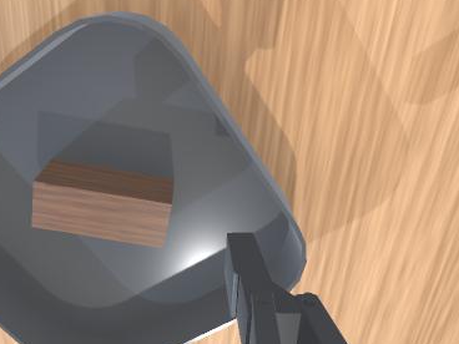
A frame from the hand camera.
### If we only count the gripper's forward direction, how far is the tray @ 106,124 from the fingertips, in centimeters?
That'd be 4.4 cm.

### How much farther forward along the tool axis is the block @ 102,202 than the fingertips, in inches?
0.8 in from the fingertips.

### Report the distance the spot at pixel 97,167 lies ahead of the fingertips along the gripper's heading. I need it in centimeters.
Still 4.3 cm.

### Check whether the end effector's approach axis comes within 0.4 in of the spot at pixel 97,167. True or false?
false

